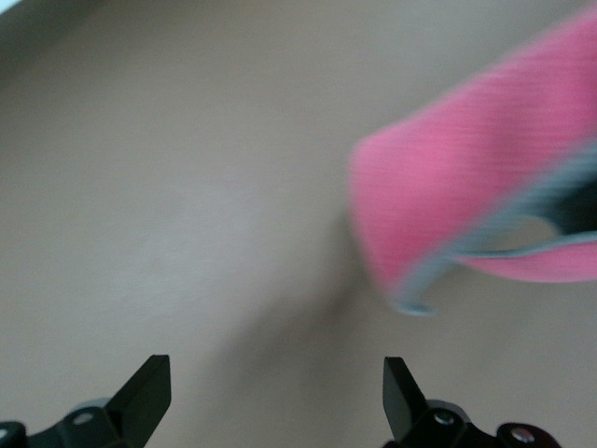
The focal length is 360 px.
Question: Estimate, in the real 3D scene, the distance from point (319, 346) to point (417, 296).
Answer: 0.121 m.

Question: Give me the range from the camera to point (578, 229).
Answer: 0.209 m.

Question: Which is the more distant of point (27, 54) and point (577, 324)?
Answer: Point (577, 324).

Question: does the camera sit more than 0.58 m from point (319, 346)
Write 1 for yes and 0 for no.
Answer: 0

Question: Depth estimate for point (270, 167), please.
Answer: 0.386 m.

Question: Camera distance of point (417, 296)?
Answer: 0.398 m.

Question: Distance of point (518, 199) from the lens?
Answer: 0.174 m.

